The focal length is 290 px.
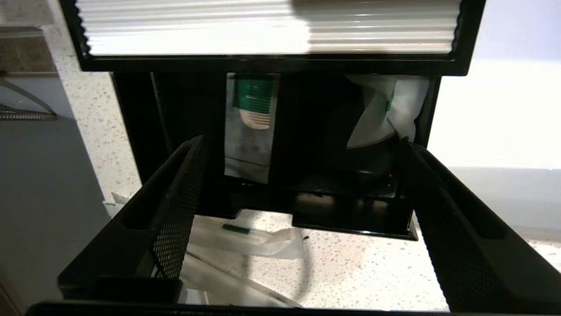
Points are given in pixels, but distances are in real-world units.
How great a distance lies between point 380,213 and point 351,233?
0.03 metres

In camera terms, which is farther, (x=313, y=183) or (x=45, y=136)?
(x=45, y=136)

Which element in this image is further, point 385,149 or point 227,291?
point 227,291

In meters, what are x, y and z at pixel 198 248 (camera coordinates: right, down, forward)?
(-0.094, 0.098, 0.321)

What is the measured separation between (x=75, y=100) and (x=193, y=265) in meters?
0.21

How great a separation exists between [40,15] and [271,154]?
231mm

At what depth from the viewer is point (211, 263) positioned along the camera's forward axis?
0.33 meters

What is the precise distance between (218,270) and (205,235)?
5.6cm

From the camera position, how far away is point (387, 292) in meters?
0.29

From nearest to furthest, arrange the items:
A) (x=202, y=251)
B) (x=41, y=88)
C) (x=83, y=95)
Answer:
(x=83, y=95), (x=202, y=251), (x=41, y=88)

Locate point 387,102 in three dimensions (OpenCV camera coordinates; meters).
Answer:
(0.076, -0.042, 0.201)

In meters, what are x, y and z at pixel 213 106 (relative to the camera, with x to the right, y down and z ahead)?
(-0.054, -0.045, 0.230)

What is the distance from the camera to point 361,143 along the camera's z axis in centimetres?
22.6

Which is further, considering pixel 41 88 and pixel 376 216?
pixel 41 88

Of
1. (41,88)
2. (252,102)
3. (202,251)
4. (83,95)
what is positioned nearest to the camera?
(252,102)

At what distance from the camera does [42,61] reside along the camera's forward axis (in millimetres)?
661

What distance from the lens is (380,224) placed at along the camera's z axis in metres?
0.22

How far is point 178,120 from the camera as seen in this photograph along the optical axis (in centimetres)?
24.2

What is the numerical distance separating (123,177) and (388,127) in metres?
0.26

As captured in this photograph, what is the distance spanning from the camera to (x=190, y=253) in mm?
328

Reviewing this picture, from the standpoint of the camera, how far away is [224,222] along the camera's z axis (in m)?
0.30

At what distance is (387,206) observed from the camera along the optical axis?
0.23 metres

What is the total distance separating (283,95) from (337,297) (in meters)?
0.23
